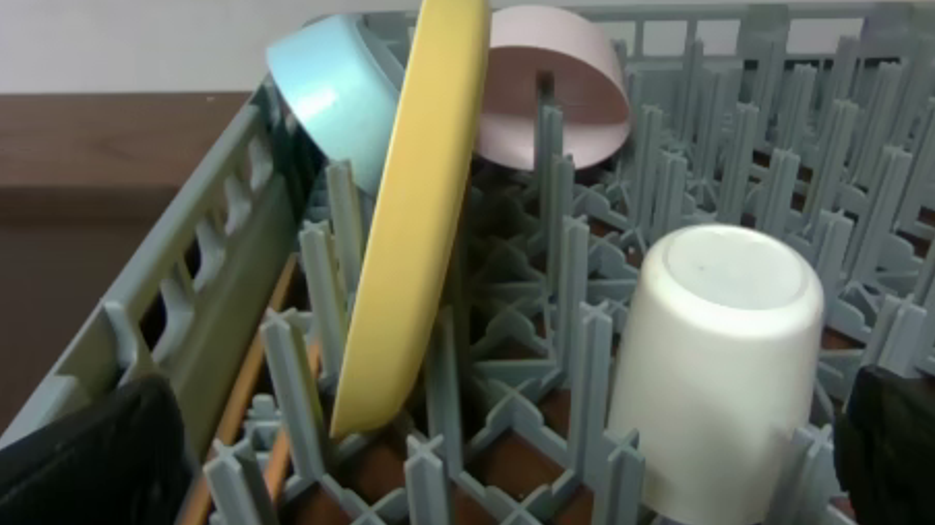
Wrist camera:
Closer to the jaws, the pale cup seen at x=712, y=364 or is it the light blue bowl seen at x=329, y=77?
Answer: pale cup
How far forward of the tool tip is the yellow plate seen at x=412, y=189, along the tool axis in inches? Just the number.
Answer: 3.7
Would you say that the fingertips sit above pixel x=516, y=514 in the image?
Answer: yes
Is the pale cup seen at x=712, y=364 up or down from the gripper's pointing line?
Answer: down
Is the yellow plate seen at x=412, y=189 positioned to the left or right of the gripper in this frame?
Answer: left
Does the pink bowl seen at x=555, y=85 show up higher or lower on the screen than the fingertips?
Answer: higher
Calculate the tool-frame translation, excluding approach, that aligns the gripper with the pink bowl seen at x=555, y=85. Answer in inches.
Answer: right: 1.2, down: 1.6
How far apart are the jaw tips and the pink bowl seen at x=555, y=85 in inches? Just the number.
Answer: 12.5
